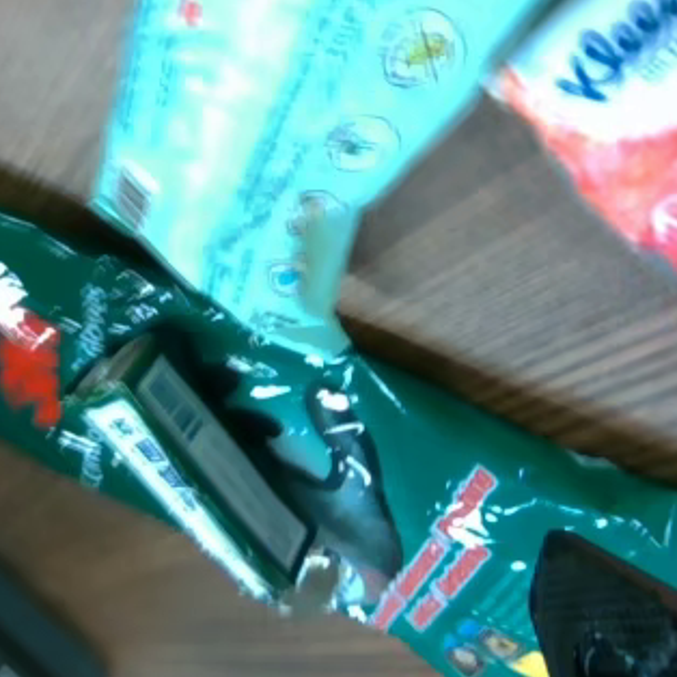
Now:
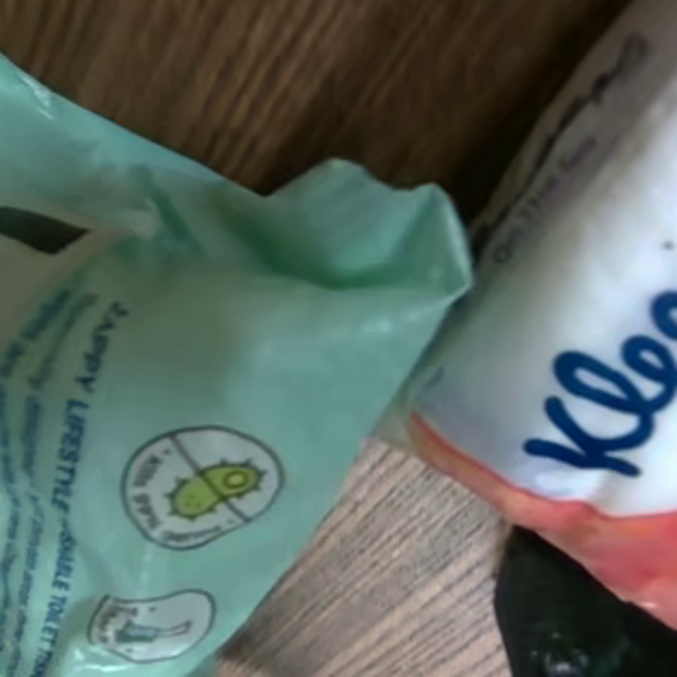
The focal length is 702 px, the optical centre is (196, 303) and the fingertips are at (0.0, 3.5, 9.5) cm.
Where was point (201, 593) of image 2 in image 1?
[391, 127]
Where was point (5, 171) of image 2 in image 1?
out of view
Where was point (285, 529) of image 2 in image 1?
[450, 91]
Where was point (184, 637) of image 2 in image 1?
[373, 154]
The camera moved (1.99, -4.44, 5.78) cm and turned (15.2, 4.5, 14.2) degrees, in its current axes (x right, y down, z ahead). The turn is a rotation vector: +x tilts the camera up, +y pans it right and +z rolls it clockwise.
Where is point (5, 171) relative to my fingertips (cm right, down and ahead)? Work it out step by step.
In image 1: out of view, so can't triangulate
Depth ≈ 7.9 cm
Right of the camera = (x − centre x) × depth ÷ focal length = (5 − 196) × 7.9 ÷ 702 = -2.1 cm
Down from the camera = (y − centre y) × depth ÷ focal length = (171 − 303) × 7.9 ÷ 702 = -1.5 cm
Offset = (right, down, depth) − fingertips = (-2.1, -1.5, 7.9) − (0.0, 3.5, 9.5) = (-2.1, -5.0, -1.6) cm
Between the fingers? no
